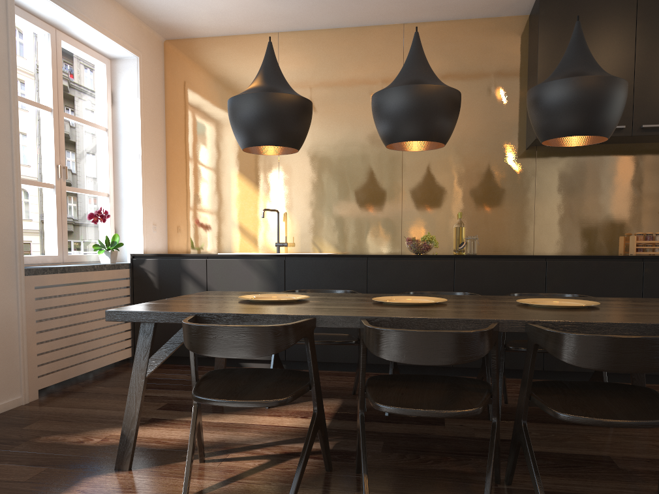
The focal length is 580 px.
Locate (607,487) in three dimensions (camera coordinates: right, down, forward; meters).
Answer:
(1.09, 0.94, 2.21)

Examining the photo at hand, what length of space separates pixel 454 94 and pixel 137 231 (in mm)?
3169

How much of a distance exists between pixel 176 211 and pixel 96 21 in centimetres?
167

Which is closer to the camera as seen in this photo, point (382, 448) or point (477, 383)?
point (477, 383)

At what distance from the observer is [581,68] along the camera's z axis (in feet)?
8.17

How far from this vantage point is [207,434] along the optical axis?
2.84 m

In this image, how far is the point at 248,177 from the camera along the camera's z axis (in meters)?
5.16

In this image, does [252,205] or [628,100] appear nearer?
[628,100]

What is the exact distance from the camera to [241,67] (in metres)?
5.18

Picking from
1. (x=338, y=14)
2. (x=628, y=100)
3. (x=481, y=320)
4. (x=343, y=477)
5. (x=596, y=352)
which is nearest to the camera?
(x=596, y=352)

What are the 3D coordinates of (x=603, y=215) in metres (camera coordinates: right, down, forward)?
(2.18, -0.25, 4.63)

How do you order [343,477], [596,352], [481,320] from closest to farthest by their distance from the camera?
[596,352] → [481,320] → [343,477]

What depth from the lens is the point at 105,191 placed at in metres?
14.4

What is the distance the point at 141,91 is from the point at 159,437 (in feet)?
10.3

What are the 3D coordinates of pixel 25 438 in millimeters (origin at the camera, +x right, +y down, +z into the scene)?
(-1497, 942, 2773)

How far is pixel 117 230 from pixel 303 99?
2.77 meters

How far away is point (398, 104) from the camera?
2.56 meters

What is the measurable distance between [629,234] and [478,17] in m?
2.11

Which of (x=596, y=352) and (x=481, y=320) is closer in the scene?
(x=596, y=352)

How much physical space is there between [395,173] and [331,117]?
738 millimetres

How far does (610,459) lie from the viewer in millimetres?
2509

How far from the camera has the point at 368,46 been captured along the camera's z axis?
4.97 m

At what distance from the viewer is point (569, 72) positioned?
249cm
